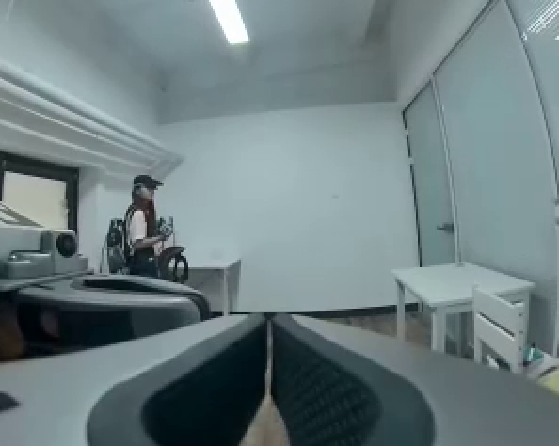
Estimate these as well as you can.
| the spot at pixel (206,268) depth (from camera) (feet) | 9.9 |
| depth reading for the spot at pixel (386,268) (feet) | 10.9 |
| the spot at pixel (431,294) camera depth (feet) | 4.9 |
